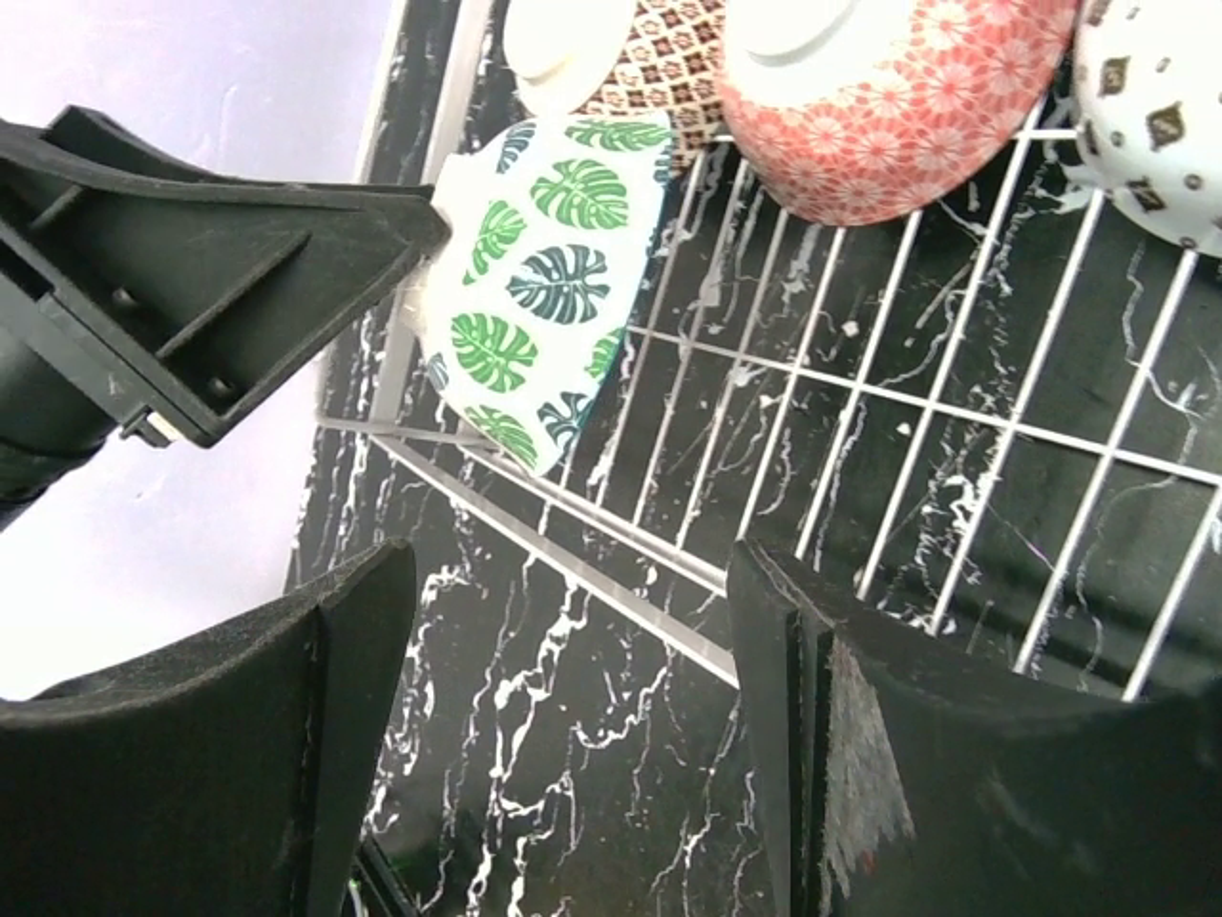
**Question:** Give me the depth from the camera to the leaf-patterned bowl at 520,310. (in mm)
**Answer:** 195 millimeters

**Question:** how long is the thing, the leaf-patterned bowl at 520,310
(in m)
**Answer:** 0.093 meters

